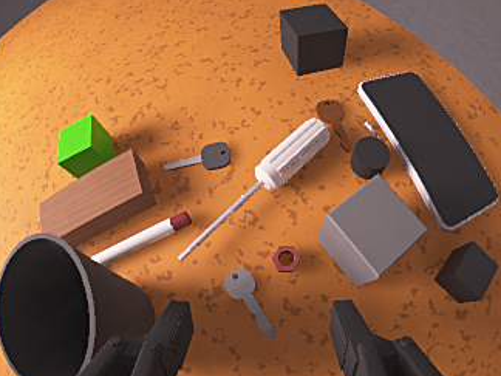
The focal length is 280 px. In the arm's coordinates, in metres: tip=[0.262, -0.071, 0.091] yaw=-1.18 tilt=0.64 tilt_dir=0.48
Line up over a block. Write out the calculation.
Block: pixel (370, 231)
Spot straight below the gripper: (269, 315)
Error right in the image ≈ 0.055 m
Error up in the image ≈ 0.040 m
Image right, in the arm's axes = (cos(yaw), sin(yaw)) = (cos(-1.18), sin(-1.18)) = (0.381, -0.925)
Image up, in the arm's axes = (-sin(yaw), cos(yaw)) = (0.925, 0.381)
Move = error right × image right + error up × image up = 0.055 × (0.381, -0.925) + 0.040 × (0.925, 0.381) = (0.058, -0.036) m
Target = tip + move = (0.262, -0.071) + (0.058, -0.036) = (0.320, -0.107) m
Length of the move = √(0.058² + (-0.036)²) = 0.068 m
Lined up before the move (within 0.02 m)? 0.068 ≥ 0.02, so no
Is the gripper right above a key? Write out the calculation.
Key: pixel (246, 293)
Spot straight below the gripper: (269, 315)
Error right in the image ≈ -0.014 m
Error up in the image ≈ 0.014 m
Image right, in the arm's axes = (cos(yaw), sin(yaw)) = (cos(-1.18), sin(-1.18)) = (0.381, -0.925)
Image up, in the arm's axes = (-sin(yaw), cos(yaw)) = (0.925, 0.381)
Move = error right × image right + error up × image up = -0.014 × (0.381, -0.925) + 0.014 × (0.925, 0.381) = (0.008, 0.018) m
Target = tip + move = (0.262, -0.071) + (0.008, 0.018) = (0.270, -0.053) m
Length of the move = √(0.008² + 0.018²) = 0.01970 m
Lined up (within 0.02 m)? 0.01970 < 0.02, so yes
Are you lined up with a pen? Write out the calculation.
Pen: pixel (144, 239)
Spot straight below the gripper: (269, 315)
Error right in the image ≈ -0.088 m
Error up in the image ≈ 0.050 m
Image right, in the arm's axes = (cos(yaw), sin(yaw)) = (cos(-1.18), sin(-1.18)) = (0.381, -0.925)
Image up, in the arm's axes = (-sin(yaw), cos(yaw)) = (0.925, 0.381)
Move = error right × image right + error up × image up = -0.088 × (0.381, -0.925) + 0.050 × (0.925, 0.381) = (0.013, 0.100) m
Target = tip + move = (0.262, -0.071) + (0.013, 0.100) = (0.275, 0.029) m
Length of the move = √(0.013² + 0.100²) = 0.101 m
Lined up (within 0.02 m)? 0.101 ≥ 0.02, so no
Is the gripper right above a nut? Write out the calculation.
Nut: pixel (286, 251)
Spot straight below the gripper: (269, 315)
Error right in the image ≈ 0.013 m
Error up in the image ≈ 0.041 m
Image right, in the arm's axes = (cos(yaw), sin(yaw)) = (cos(-1.18), sin(-1.18)) = (0.381, -0.925)
Image up, in the arm's axes = (-sin(yaw), cos(yaw)) = (0.925, 0.381)
Move = error right × image right + error up × image up = 0.013 × (0.381, -0.925) + 0.041 × (0.925, 0.381) = (0.043, 0.004) m
Target = tip + move = (0.262, -0.071) + (0.043, 0.004) = (0.305, -0.067) m
Length of the move = √(0.043² + 0.004²) = 0.043 m
Lined up (within 0.02 m)? 0.043 ≥ 0.02, so no
